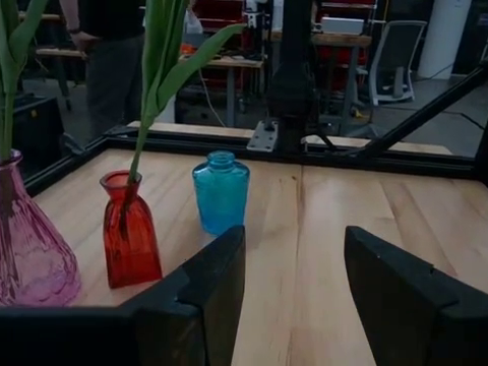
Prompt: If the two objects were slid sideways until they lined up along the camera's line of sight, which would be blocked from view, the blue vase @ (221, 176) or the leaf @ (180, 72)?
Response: the blue vase

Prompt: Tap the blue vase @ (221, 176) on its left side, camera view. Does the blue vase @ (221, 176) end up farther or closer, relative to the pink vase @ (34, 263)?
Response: farther

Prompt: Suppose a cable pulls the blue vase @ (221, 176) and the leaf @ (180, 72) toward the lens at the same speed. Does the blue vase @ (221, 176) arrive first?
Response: no

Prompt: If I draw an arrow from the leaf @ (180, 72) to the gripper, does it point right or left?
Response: right

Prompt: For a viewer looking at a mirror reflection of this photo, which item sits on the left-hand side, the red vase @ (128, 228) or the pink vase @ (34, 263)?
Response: the red vase

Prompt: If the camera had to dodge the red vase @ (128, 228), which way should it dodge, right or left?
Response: right

